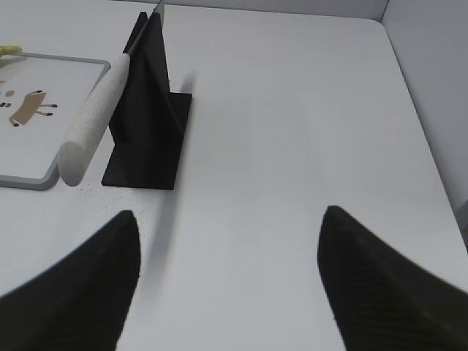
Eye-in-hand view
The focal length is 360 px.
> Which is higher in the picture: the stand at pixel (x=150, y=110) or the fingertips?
the stand at pixel (x=150, y=110)
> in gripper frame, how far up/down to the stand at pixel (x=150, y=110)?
1.4 in down
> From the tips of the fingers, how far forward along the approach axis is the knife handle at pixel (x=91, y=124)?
approx. 5.6 in
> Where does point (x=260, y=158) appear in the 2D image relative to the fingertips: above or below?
above
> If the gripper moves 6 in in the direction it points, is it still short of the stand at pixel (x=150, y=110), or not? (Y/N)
Y
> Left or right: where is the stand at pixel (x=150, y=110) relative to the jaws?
left
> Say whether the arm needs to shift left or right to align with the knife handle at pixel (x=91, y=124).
left
